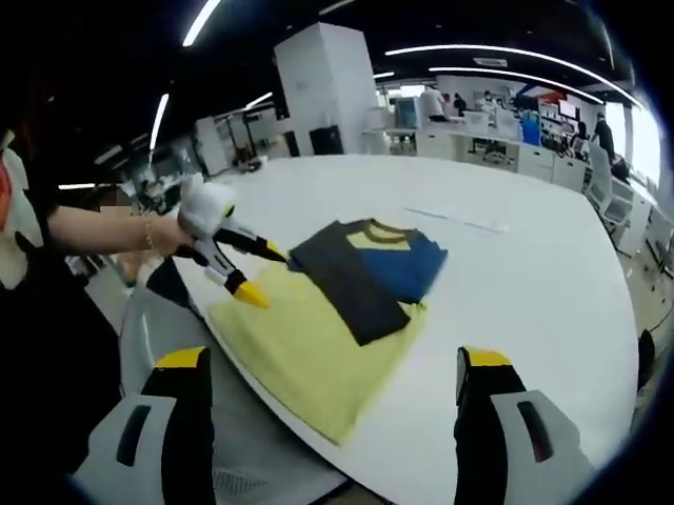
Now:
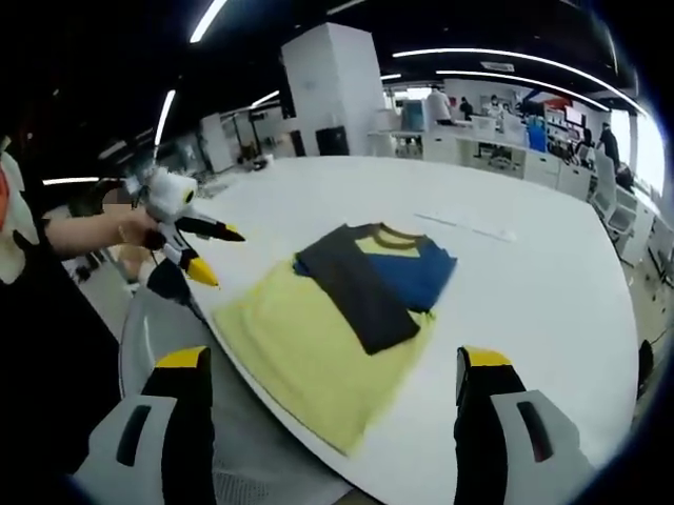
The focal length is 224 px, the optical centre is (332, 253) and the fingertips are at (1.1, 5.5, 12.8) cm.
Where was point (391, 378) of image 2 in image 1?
[382, 367]
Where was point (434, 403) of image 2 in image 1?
[426, 390]
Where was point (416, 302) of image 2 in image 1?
[406, 294]
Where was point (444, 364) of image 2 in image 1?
[435, 353]
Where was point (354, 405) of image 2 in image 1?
[346, 396]
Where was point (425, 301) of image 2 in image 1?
[416, 292]
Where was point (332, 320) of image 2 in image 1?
[324, 313]
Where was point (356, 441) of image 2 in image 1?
[348, 431]
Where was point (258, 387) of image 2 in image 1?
[255, 383]
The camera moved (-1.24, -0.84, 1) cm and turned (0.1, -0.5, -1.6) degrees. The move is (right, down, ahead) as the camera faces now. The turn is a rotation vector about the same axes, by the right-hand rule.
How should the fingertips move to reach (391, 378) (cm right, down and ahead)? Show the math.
Same point in image 1: (382, 367)
Lens distortion: too large to triangulate
Depth by eye ≈ 25.6 cm
Right of the camera ≈ 7.8 cm
Down from the camera ≈ 16.6 cm
From the fingertips = (right, down, depth) − fingertips = (7.8, 16.6, 25.6) − (1.1, 5.5, 12.8) = (6.7, 11.1, 12.8) cm
Would closing now pinch that exact spot? no
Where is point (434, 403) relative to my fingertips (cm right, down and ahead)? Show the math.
Same point in image 1: (426, 390)
Lens distortion: too large to triangulate
Depth by eye ≈ 21.1 cm
Right of the camera ≈ 12.7 cm
Down from the camera ≈ 18.7 cm
From the fingertips = (right, down, depth) − fingertips = (12.7, 18.7, 21.1) − (1.1, 5.5, 12.8) = (11.6, 13.2, 8.3) cm
Would closing now pinch that exact spot? no
